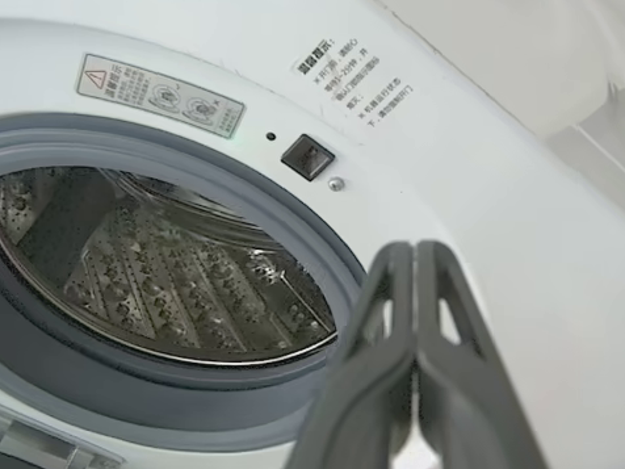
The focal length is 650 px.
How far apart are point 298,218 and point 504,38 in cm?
16.0

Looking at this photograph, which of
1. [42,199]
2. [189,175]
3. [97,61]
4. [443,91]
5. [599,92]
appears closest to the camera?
[443,91]

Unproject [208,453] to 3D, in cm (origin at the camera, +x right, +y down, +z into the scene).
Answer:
(-9.2, 19.5, 59.8)

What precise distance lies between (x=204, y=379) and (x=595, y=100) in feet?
1.442

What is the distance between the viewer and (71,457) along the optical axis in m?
0.614

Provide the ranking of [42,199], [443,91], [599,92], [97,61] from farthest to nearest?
[42,199], [599,92], [97,61], [443,91]

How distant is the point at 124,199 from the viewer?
865mm

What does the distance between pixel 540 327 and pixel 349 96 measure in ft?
0.635

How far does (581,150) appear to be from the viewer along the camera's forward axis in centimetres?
33.9

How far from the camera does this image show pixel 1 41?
1.114 ft

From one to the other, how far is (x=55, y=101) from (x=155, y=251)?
0.508 metres

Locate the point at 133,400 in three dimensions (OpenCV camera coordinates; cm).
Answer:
(-15.9, 14.8, 61.1)

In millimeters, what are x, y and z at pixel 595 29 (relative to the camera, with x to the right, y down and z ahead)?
(272, -199, 592)

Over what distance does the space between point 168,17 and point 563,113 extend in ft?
0.706

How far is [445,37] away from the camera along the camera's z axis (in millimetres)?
301

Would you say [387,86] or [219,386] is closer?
[387,86]

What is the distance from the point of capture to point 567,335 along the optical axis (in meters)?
0.391

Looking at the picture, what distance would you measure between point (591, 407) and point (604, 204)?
0.187 m

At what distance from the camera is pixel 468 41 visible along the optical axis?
0.318 metres

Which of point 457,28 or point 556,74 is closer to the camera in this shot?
point 457,28

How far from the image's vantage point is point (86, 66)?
343 mm

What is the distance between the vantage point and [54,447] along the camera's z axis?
612 mm

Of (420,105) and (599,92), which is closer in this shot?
(420,105)
